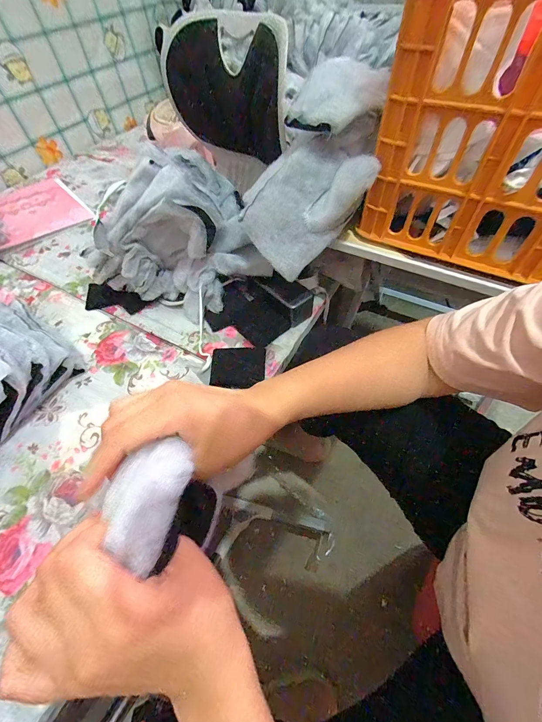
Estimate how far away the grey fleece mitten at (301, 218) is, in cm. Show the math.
Edges: (372, 155), (272, 268)
Real span ≈ 20.2 cm
Span in pixels = √((372 − 272)² + (268 − 155)²) = 151 px
Focal length ≈ 300 px
Distance = focal length × real span / span in pixels = 300 × 20.2 / 151 = 40.1 cm
